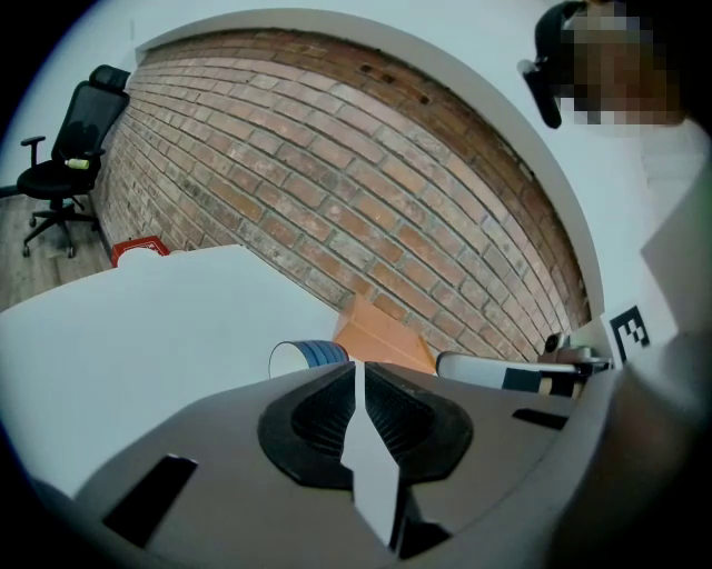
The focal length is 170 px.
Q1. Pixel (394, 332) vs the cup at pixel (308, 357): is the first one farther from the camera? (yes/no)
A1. yes

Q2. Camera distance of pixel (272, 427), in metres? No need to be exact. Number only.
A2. 0.04

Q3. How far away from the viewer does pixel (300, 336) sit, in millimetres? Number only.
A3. 291

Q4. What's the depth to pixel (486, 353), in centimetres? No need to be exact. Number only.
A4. 49

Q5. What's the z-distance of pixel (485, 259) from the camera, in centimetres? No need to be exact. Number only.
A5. 41

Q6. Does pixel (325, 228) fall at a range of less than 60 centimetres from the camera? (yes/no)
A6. yes

